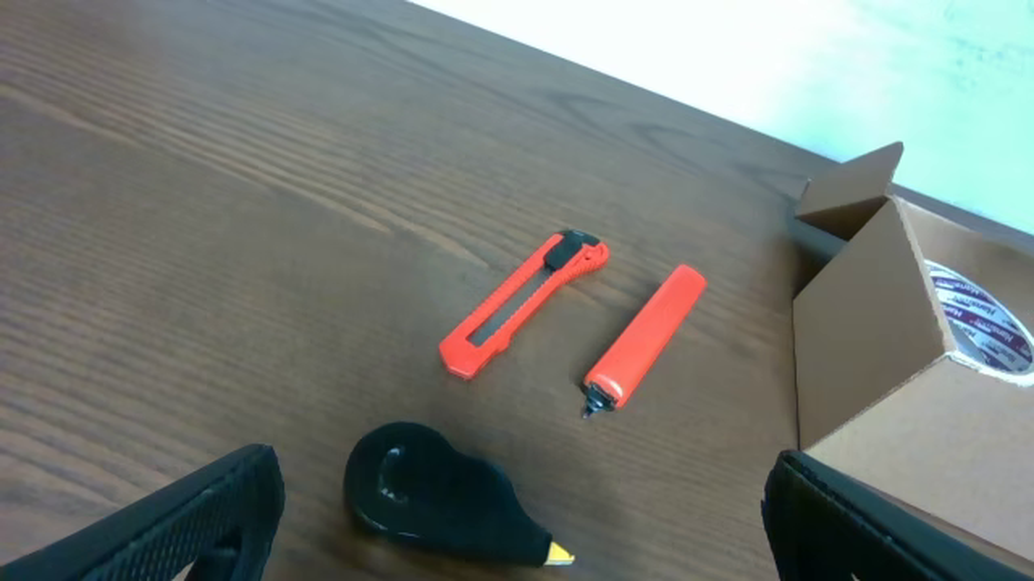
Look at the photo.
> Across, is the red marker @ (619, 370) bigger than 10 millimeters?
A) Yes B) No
A
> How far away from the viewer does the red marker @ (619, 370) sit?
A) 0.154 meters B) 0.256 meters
B
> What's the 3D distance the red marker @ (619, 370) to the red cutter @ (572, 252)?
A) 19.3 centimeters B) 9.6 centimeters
B
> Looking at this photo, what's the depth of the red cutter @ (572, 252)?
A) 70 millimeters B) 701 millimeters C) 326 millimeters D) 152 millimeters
C
